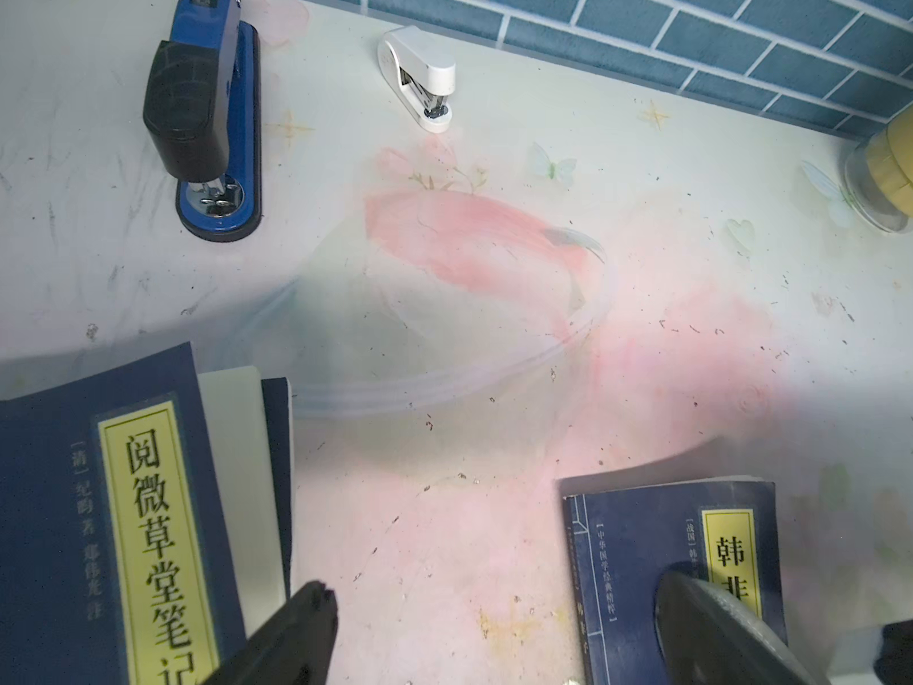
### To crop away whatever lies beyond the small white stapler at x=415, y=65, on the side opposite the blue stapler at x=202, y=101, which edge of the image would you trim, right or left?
Right

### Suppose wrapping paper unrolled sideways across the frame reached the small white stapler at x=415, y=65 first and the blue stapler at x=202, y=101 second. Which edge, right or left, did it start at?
Right

